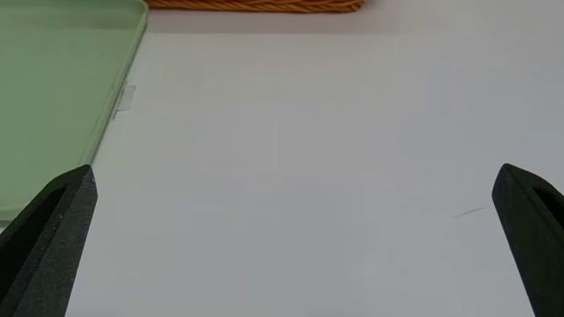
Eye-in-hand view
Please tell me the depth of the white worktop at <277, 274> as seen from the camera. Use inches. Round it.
It's 9 inches away.

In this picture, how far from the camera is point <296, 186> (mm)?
Roughly 287 millimetres.

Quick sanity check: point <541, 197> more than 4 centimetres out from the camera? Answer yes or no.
Yes

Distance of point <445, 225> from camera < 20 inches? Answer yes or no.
Yes

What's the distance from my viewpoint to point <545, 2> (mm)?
That's 504 millimetres.

